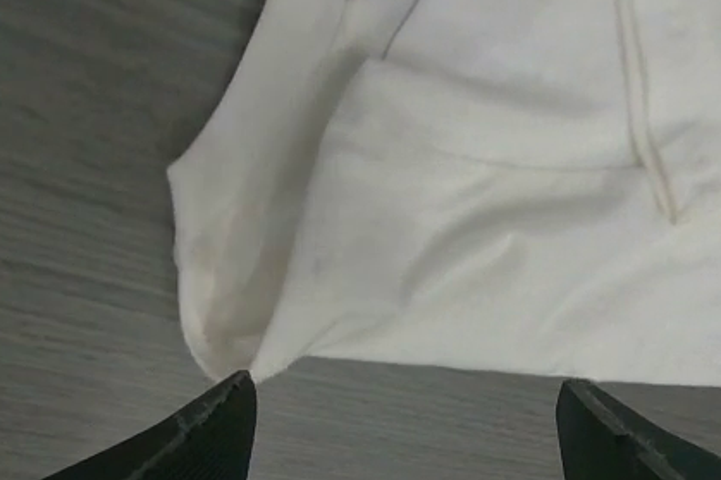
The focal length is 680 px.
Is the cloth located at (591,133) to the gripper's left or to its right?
Right.
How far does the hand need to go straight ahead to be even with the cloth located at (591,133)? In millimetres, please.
131 millimetres.
